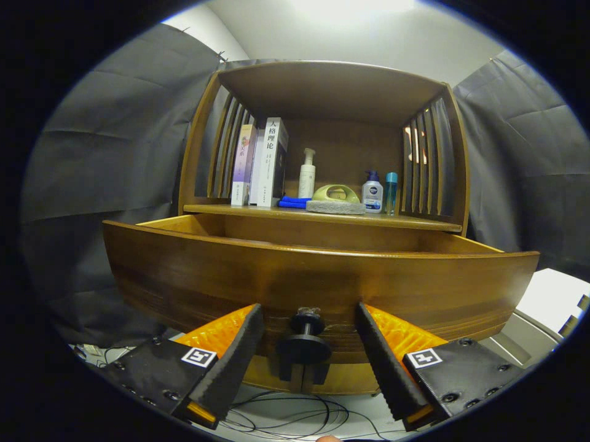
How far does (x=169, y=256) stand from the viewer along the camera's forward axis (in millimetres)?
159

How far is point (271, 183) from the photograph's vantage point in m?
0.473

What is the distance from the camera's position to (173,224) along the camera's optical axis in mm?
292

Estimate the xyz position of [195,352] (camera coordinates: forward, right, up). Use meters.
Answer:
(0.063, -0.048, -0.067)

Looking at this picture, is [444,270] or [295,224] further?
[295,224]

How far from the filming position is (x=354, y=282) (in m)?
0.137

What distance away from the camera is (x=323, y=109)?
550 millimetres

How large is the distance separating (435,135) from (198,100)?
121.8 cm

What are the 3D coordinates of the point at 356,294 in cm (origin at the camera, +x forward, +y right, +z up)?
(13.8, 4.5, -6.4)

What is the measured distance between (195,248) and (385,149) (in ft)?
2.217

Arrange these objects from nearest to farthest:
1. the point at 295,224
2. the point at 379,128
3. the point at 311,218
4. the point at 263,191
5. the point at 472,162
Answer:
the point at 311,218 < the point at 295,224 < the point at 263,191 < the point at 379,128 < the point at 472,162

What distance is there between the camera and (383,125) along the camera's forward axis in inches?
23.49

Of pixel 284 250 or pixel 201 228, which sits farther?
pixel 201 228

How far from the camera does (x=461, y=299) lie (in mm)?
125

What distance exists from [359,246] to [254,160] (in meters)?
0.353

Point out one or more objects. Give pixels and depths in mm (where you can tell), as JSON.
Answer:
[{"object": "white pump bottle", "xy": [306, 175], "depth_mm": 549}, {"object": "countertop stand upright books", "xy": [261, 162], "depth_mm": 473}, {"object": "small white bottle", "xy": [372, 193], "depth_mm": 540}, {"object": "blue cloth", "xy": [293, 204]}, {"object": "grey sponge", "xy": [336, 199], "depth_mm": 349}, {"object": "dark round knob", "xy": [304, 347], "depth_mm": 108}]

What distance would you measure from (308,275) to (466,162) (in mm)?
365

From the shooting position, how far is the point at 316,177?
0.651 metres
